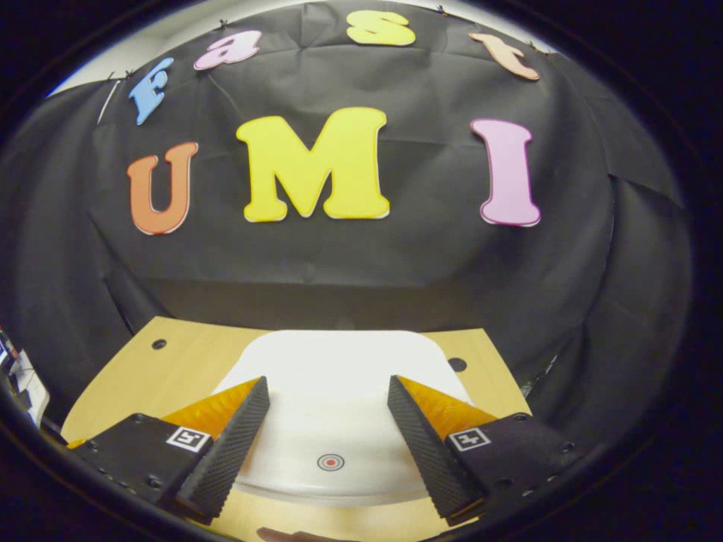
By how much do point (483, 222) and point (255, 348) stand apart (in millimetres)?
538

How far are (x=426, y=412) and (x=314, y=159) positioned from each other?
54.4 centimetres

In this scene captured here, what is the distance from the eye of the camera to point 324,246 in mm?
570

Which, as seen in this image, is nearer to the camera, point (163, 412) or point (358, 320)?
point (163, 412)

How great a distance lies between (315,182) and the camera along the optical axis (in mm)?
504

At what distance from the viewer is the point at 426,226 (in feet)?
1.751

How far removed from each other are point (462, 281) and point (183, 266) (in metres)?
0.792

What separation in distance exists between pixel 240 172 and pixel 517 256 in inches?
28.97

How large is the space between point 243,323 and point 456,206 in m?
0.699

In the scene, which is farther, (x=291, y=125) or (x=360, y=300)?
(x=360, y=300)

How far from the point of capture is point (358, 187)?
50.7 centimetres

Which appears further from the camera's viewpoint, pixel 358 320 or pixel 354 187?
pixel 358 320

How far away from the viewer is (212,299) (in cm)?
62.7

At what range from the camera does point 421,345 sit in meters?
0.242

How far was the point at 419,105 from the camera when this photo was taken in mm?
415

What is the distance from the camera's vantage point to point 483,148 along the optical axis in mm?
433

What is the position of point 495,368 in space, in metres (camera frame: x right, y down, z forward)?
(0.363, 0.281, 0.516)

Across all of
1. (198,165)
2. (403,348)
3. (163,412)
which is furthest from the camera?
(198,165)

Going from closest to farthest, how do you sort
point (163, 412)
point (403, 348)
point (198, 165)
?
point (403, 348), point (163, 412), point (198, 165)

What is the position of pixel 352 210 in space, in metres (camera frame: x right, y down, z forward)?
(-0.019, -0.156, 0.531)

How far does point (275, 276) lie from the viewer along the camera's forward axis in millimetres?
598

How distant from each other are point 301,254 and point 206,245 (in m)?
0.274

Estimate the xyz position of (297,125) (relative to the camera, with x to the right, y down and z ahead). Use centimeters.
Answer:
(-13.1, -38.2, 44.3)
